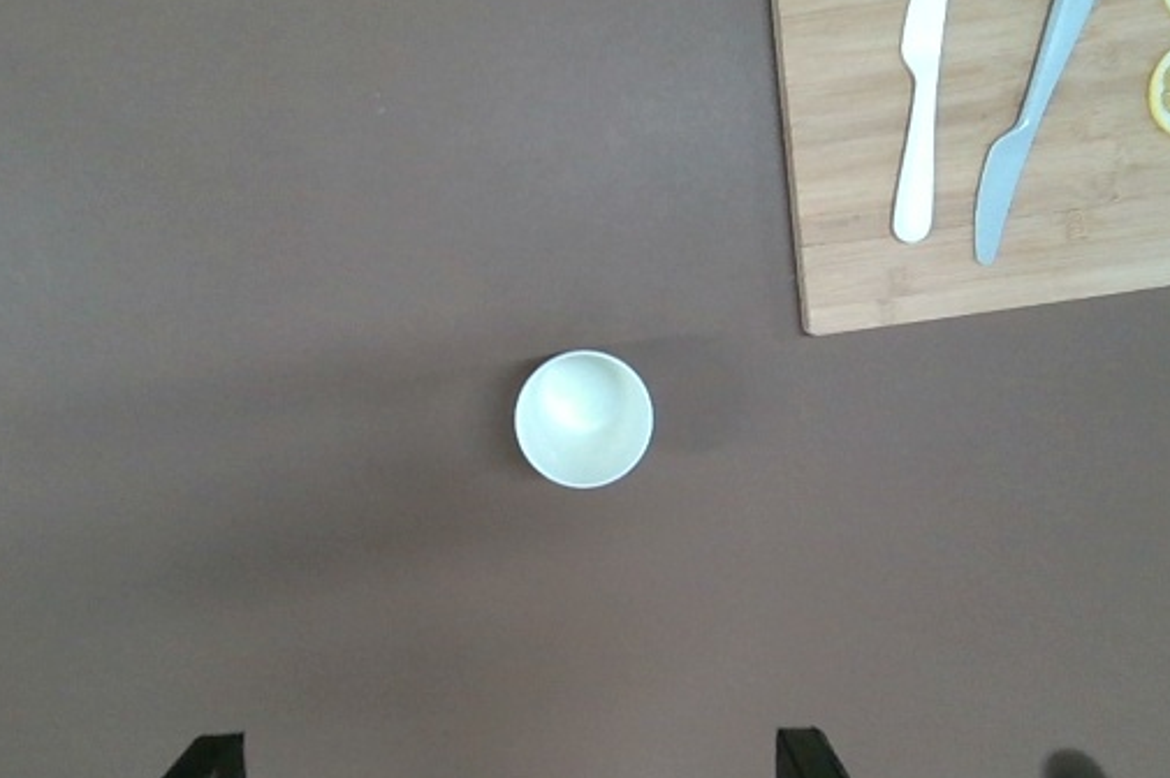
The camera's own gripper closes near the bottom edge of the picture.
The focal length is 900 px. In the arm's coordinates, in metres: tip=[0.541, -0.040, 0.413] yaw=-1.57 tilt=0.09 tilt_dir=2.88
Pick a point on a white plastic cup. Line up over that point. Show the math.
White plastic cup: at (582, 413)
Spot straight below the gripper: (561, 382)
Gap right in the image ≈ 0.013 m
Gap up in the image ≈ -0.020 m
Image right, in the arm's axes = (cos(yaw), sin(yaw)) = (cos(-1.57), sin(-1.57)) = (0.001, -1.000)
Image up, in the arm's axes = (-sin(yaw), cos(yaw)) = (1.000, 0.001)
Move = gap right × image right + gap up × image up = 0.013 × (0.001, -1.000) + (-0.020) × (1.000, 0.001) = (-0.020, -0.013) m
Goal = tip + move = (0.541, -0.040) + (-0.020, -0.013) = (0.521, -0.053) m
Distance to move = √((-0.020)² + (-0.013)²) = 0.024 m
Already lined up (within 0.02 m)? 0.024 ≥ 0.02, so no
